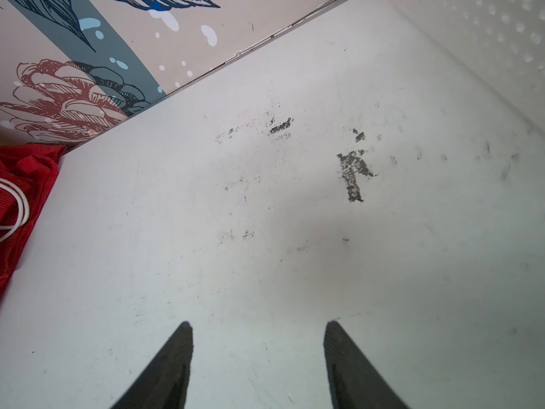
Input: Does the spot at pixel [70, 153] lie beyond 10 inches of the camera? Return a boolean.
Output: True
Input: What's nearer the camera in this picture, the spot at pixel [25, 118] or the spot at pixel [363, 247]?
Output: spot at pixel [363, 247]
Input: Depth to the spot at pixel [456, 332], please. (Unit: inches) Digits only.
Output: 6
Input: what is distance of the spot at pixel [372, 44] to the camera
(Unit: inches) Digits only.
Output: 10
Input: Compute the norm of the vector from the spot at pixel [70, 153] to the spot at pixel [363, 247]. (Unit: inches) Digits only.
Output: 19
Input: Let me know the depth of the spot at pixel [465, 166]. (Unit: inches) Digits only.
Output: 7
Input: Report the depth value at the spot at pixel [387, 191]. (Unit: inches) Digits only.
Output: 7
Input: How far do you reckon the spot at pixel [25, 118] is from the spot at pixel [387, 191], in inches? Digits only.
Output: 22
